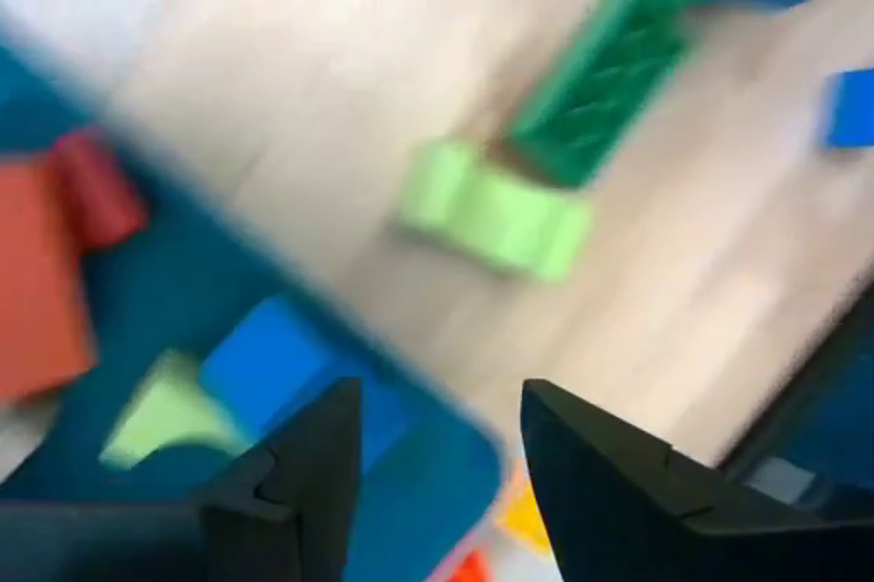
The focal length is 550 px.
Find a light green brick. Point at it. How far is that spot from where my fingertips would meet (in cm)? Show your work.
Where the fingertips would meet: pixel (429, 403), depth ≈ 11.0 cm
Light green brick: pixel (497, 212), depth ≈ 19.6 cm
Forward = object depth − fingertip depth = 19.6 − 11.0 = 8.6 cm
Right of the fingertips ≈ 3.3 cm
Down from the fingertips ≈ -5.3 cm
Total distance = √(forward² + right² + down²) = √(8.6² + 3.3² + (-5.3)²) = 10.6 cm
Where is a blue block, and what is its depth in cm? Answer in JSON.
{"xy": [263, 364], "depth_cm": 14.3}
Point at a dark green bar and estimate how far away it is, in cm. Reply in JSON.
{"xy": [602, 84], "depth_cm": 18.7}
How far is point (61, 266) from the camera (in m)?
0.151
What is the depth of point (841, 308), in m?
0.285
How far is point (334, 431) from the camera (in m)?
0.079
